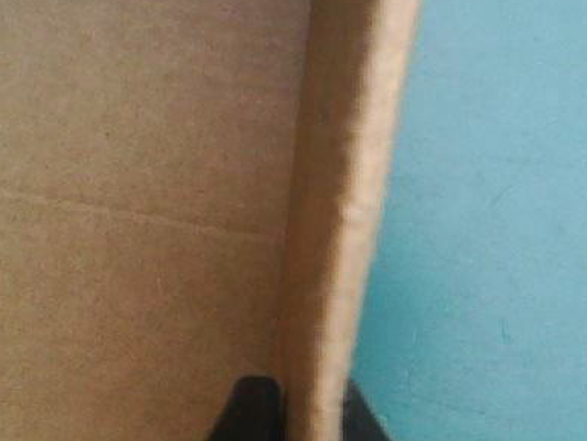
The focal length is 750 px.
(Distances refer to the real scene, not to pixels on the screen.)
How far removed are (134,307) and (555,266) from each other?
135 millimetres

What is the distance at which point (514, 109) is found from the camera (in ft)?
0.786

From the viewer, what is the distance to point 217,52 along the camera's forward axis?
0.569ft

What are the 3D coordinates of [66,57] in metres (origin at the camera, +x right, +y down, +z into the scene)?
(-0.053, -0.038, 0.176)

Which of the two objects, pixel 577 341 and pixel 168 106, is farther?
pixel 577 341

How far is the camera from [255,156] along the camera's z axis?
0.175 meters

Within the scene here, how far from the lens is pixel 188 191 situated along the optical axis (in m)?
0.178

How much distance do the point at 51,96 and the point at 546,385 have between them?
0.569ft

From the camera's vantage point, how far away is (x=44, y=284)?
18.5cm

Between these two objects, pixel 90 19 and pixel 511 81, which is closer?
pixel 90 19

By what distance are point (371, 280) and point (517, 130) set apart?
66 millimetres

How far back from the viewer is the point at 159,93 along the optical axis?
17.6cm

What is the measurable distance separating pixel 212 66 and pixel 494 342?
0.131m

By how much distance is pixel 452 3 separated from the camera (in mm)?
239

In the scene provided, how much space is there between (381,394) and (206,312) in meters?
0.087

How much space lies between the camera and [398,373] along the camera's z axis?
244 mm

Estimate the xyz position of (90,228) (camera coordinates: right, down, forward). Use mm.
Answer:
(-49, 2, 182)

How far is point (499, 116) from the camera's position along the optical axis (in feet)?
0.787

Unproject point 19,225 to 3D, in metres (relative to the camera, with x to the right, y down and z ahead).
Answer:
(-0.067, 0.001, 0.183)

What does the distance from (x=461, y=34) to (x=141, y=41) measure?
110 millimetres
